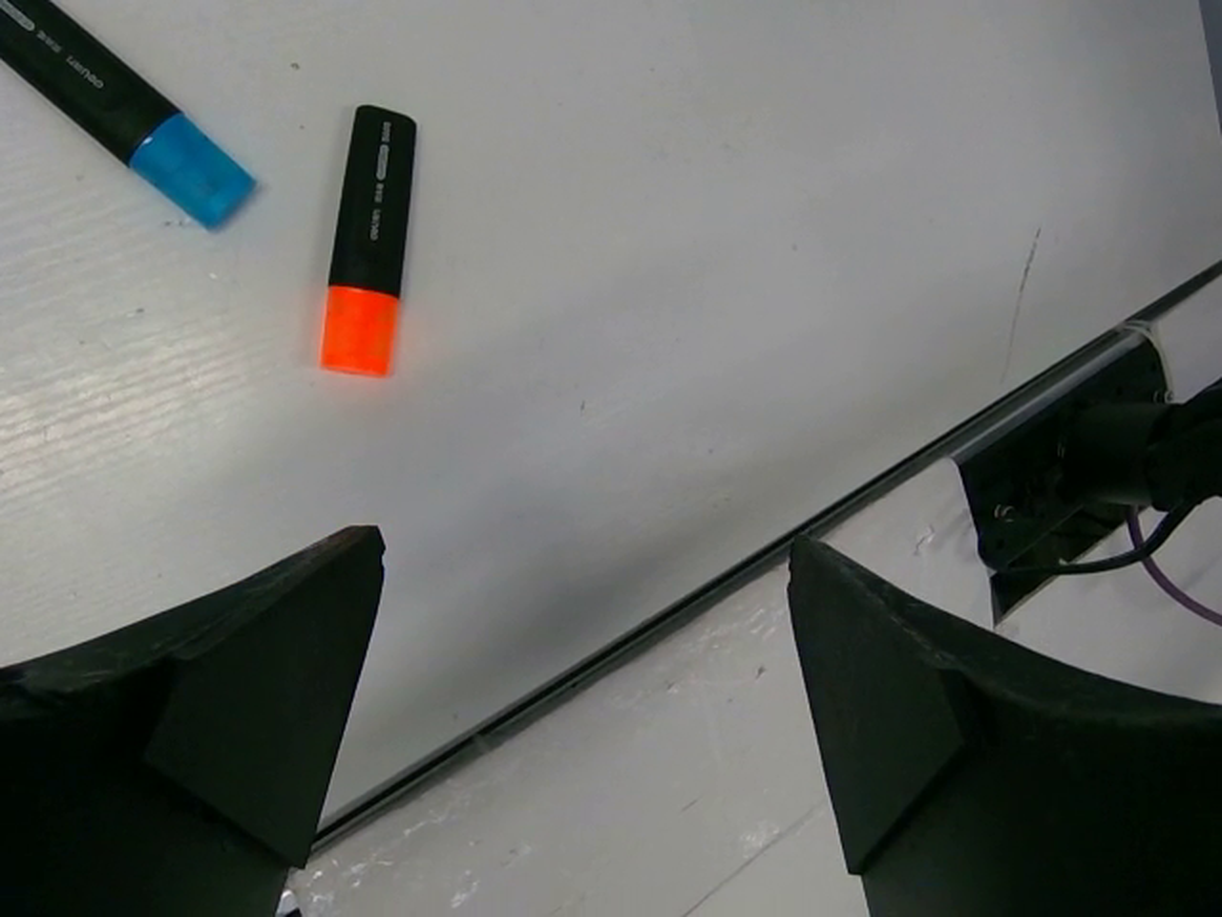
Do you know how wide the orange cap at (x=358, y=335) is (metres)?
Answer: 0.026 metres
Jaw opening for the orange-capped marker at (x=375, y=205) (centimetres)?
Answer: Maybe 2.6 centimetres.
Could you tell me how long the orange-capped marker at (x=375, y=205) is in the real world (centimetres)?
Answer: It measures roughly 10.3 centimetres.
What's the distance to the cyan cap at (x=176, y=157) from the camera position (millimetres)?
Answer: It's roughly 260 millimetres from the lens.
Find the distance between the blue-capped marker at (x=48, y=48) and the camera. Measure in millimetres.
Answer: Approximately 244 millimetres.
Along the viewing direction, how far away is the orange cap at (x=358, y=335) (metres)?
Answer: 0.289 metres.
